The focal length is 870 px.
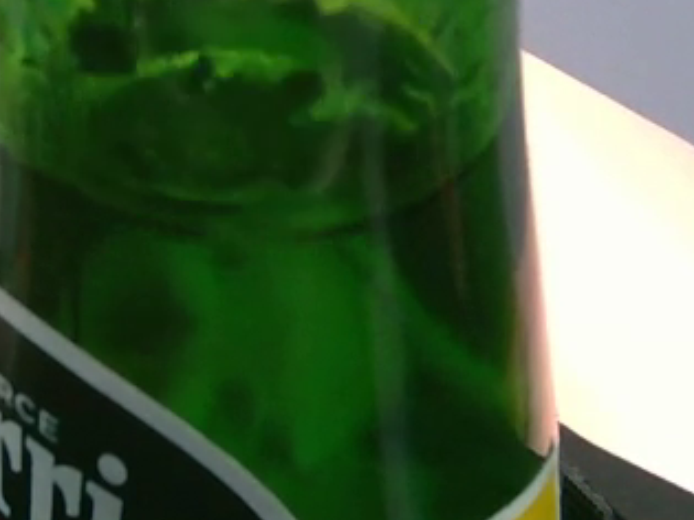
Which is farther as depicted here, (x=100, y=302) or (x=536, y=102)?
(x=536, y=102)

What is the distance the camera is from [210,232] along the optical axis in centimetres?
6.3

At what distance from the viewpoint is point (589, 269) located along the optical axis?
9.29 inches

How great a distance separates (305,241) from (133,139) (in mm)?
15

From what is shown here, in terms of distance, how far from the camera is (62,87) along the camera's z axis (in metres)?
0.06

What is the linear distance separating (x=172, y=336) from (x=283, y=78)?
2.0 cm

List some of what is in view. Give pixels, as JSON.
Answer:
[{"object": "green glass bottle", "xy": [245, 296]}]

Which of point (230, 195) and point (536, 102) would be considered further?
point (536, 102)

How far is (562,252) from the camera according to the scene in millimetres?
239

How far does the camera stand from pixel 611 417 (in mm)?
210

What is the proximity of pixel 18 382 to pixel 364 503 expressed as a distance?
0.03 meters

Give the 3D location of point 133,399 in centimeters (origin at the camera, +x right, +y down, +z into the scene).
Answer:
(-1.6, 1.1, 6.4)

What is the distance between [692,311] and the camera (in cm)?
23.1

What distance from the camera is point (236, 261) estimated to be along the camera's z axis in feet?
0.21

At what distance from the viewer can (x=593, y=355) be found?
22.0 centimetres

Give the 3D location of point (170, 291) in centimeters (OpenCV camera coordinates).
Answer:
(-1.3, 0.2, 6.3)

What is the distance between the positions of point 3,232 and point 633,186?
0.22 m
